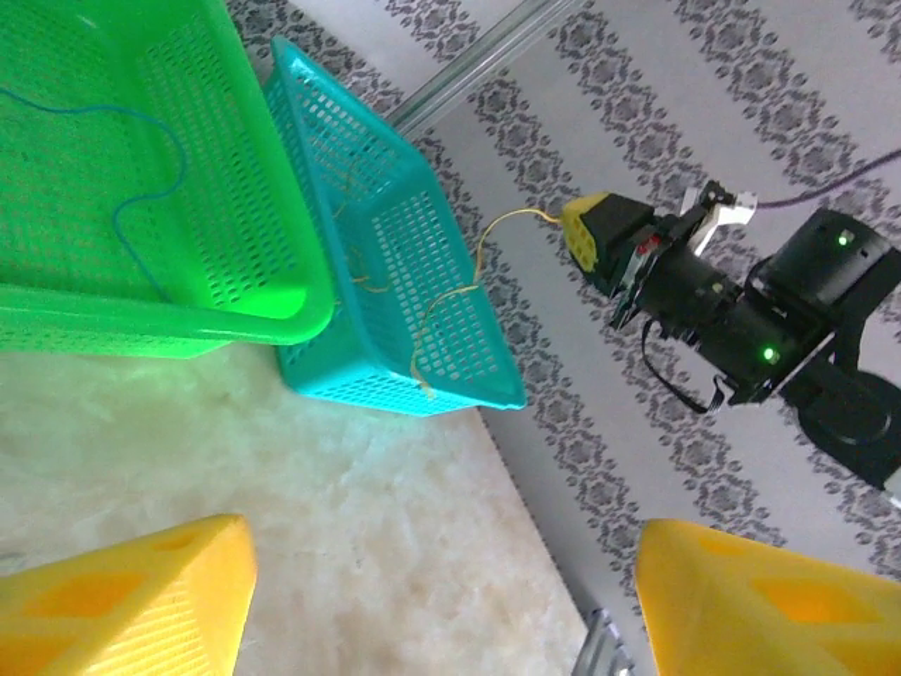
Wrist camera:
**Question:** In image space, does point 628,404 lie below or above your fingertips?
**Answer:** above

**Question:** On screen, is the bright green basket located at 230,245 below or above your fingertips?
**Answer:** above

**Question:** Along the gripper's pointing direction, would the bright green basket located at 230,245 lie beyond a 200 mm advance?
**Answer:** yes

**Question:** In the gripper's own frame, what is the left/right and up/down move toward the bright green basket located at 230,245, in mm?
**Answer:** 153 to the left; 38 down

